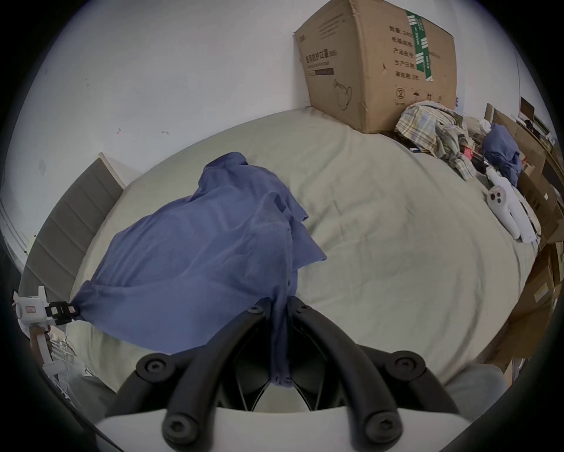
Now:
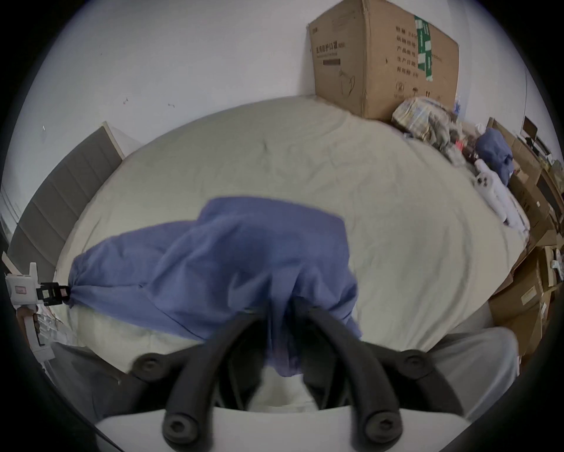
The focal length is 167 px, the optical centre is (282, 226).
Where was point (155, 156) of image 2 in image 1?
[153, 191]
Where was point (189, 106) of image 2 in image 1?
[184, 131]
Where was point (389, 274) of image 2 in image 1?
[394, 341]
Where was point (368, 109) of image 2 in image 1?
[369, 122]
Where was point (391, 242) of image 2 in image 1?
[400, 304]
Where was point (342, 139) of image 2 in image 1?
[345, 167]
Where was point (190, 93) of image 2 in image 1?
[183, 118]
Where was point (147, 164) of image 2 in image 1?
[145, 201]
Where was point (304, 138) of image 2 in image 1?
[303, 170]
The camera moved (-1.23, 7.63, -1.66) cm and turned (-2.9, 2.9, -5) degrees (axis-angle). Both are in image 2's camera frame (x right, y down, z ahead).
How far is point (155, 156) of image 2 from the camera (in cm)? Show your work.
Match in image 1: (153, 191)
Lens distortion: too large to triangulate
Depth ≈ 53.5 cm
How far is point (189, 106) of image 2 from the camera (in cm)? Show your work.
Match in image 1: (184, 131)
Lens distortion: too large to triangulate
Depth ≈ 78.2 cm
